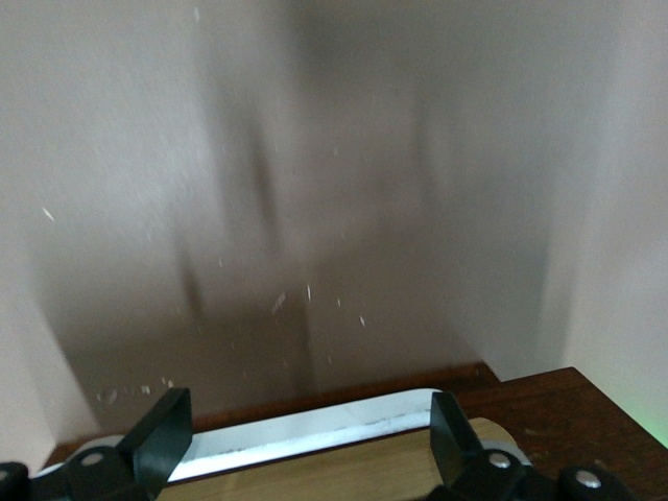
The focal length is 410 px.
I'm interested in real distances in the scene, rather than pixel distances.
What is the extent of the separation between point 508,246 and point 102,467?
0.281m

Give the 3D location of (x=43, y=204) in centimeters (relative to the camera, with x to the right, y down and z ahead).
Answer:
(-17.3, -3.0, 23.6)

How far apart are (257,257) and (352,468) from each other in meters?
0.142

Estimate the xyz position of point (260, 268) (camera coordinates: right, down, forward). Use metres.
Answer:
(-0.052, 0.009, 0.276)

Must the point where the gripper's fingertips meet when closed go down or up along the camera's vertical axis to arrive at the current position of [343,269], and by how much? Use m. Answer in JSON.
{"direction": "up", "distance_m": 0.052}

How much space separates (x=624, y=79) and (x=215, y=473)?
35.9 cm

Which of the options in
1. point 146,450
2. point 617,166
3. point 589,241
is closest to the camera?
point 146,450

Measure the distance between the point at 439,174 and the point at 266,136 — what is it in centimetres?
11.6

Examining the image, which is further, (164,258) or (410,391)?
(410,391)

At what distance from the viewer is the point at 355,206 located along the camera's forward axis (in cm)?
27.0

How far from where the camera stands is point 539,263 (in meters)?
0.313

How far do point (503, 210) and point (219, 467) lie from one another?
0.822ft

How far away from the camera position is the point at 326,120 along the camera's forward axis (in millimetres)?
246

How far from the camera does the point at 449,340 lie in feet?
1.075

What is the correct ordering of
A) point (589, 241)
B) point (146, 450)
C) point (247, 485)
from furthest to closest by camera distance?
point (589, 241) > point (247, 485) > point (146, 450)

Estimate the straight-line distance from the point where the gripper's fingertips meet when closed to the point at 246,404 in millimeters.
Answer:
174

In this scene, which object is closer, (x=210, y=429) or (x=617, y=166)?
(x=617, y=166)

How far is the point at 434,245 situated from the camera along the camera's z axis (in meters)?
0.292

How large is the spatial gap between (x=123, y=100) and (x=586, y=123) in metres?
0.293

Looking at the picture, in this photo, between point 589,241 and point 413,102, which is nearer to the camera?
point 413,102

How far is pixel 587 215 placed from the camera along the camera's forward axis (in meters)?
0.303

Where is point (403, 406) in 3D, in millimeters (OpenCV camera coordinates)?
(44, 101, 270)

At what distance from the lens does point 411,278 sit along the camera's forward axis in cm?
29.9

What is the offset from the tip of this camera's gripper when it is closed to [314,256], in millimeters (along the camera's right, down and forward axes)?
(-5, -61, 115)

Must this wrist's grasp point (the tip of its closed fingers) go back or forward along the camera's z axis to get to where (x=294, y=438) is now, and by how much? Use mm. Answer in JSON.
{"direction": "forward", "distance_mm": 84}

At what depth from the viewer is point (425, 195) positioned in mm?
276

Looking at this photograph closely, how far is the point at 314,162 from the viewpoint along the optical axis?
0.835ft
